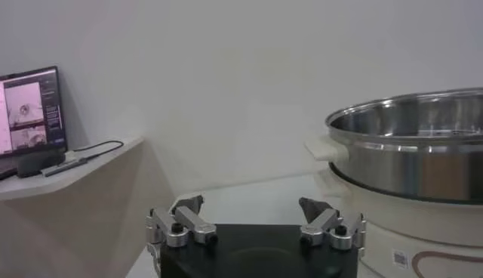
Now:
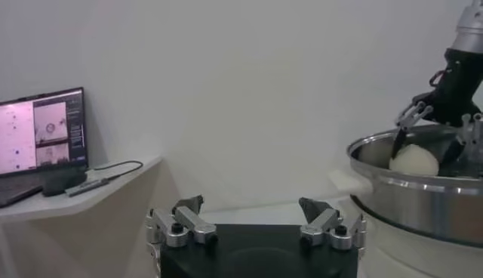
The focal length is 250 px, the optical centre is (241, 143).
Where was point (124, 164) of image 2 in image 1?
[104, 144]
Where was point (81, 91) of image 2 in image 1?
[55, 70]
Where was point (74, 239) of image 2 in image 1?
[59, 224]
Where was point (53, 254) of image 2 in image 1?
[39, 240]
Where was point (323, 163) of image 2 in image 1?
[307, 138]
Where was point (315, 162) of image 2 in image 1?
[299, 138]
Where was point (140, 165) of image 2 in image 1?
[121, 144]
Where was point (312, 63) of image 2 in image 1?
[295, 36]
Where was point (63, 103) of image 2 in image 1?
[37, 84]
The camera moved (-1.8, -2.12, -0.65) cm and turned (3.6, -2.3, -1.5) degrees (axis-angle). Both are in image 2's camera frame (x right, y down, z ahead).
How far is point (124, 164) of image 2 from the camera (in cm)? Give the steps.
Match in image 1: (104, 144)
Lens distortion: small
Corrected for the turn = (104, 144) rotated by (-3.6, 2.3, 1.5) degrees = (116, 156)
Disparity in x = 116 - 124 = -8 px, too small to triangulate
Depth ~ 69.5 cm
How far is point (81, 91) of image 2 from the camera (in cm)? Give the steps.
Match in image 1: (55, 70)
Lens distortion: small
Corrected for the turn = (55, 70) rotated by (-3.6, 2.3, 1.5) degrees = (75, 84)
Disparity in y = 84 - 91 = -7 px, too small to triangulate
Depth ~ 77.9 cm
